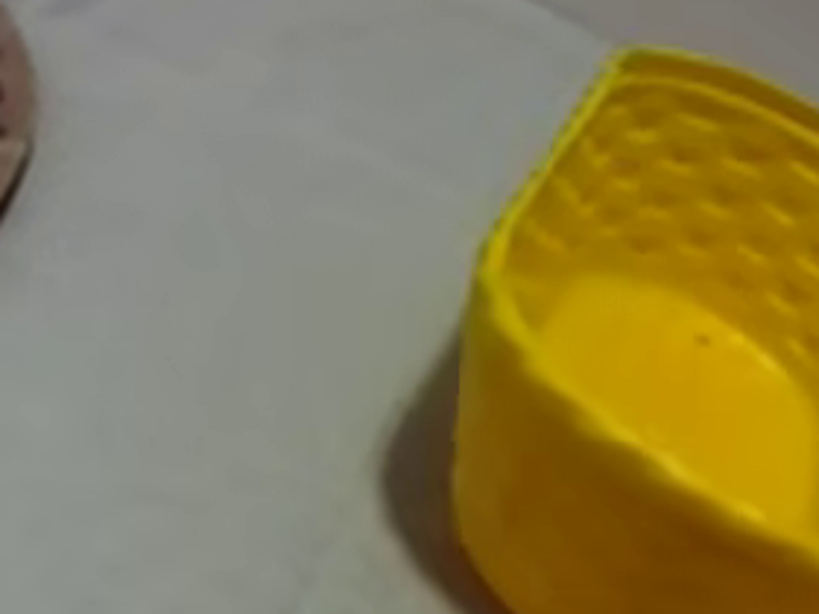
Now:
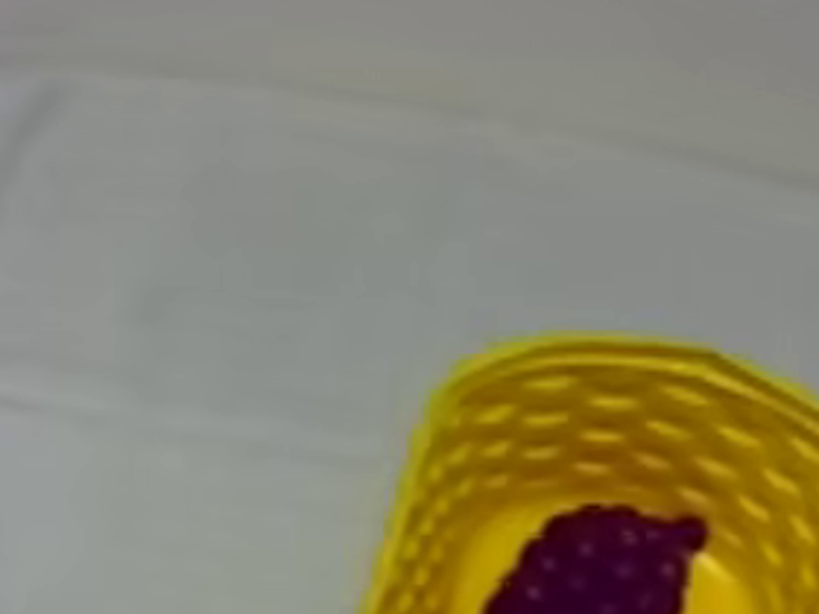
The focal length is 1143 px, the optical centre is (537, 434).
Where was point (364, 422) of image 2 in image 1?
[475, 188]
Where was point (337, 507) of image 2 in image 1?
[440, 234]
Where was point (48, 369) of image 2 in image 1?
[187, 63]
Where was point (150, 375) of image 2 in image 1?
[284, 96]
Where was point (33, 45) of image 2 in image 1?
out of view
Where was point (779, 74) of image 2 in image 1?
out of view
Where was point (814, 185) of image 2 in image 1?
out of view
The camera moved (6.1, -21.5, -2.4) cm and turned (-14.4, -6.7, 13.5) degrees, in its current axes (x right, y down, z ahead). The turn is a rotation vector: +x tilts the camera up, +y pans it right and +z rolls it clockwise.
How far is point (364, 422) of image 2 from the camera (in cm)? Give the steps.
Same point in image 1: (475, 188)
Lens distortion: small
Corrected for the turn = (475, 188) rotated by (14.4, 6.7, -13.5) degrees = (512, -126)
Parallax in y = -126 - 422 = -548 px
Pixels from centre = -126 - 434 = -560 px
Depth = (focal length × move down - pixels from centre × move ahead) / parallax = (1143 × (-21.5) - (-560) × (-2.4)) / (-548) = (-24574.5 - 1344) / (-548) = -25918.5 / (-548) = 47.3 cm
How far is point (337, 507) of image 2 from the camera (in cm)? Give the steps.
Same point in image 1: (440, 234)
Lens distortion: small
Corrected for the turn = (440, 234) rotated by (14.4, 6.7, -13.5) degrees = (488, -63)
Parallax in y = -63 - 507 = -570 px
Pixels from centre = -63 - 434 = -497 px
Depth = (focal length × move down - pixels from centre × move ahead) / parallax = (1143 × (-21.5) - (-497) × (-2.4)) / (-570) = (-24574.5 - 1192.8) / (-570) = -25767.3 / (-570) = 45.2 cm
